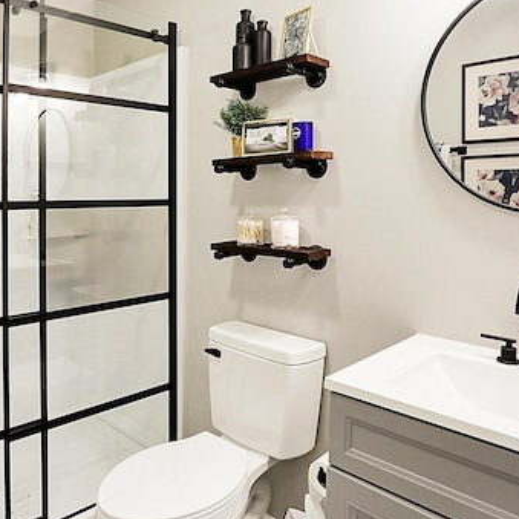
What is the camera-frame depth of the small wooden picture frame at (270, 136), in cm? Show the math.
Edge pixels: (241, 135), (293, 135)
Actual span across the line of sight ≈ 18.5 cm
Span in pixels = 293 - 241 = 52 px
Focal length ≈ 520 px
Depth = focal length * actual span / span in pixels = 520 * 18.5 / 52 = 185.0 cm
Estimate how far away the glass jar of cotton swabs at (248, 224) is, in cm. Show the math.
Edge pixels: (250, 208), (250, 244)
Actual span across the line of sight ≈ 13.6 cm
Span in pixels = 244 - 208 = 36 px
Depth = focal length * actual span / span in pixels = 520 * 13.6 / 36 = 196.4 cm
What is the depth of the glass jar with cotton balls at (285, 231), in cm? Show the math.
Edge pixels: (285, 209), (285, 248)
Actual span across the line of sight ≈ 13.8 cm
Span in pixels = 248 - 209 = 39 px
Depth = focal length * actual span / span in pixels = 520 * 13.8 / 39 = 184.0 cm
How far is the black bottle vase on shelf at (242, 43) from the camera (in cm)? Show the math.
Edge pixels: (244, 9), (242, 69)
Actual span across the line of sight ≈ 23.1 cm
Span in pixels = sqrt((244 - 242)^2 + (69 - 9)^2) = 60 px
Depth = focal length * actual span / span in pixels = 520 * 23.1 / 60 = 200.2 cm
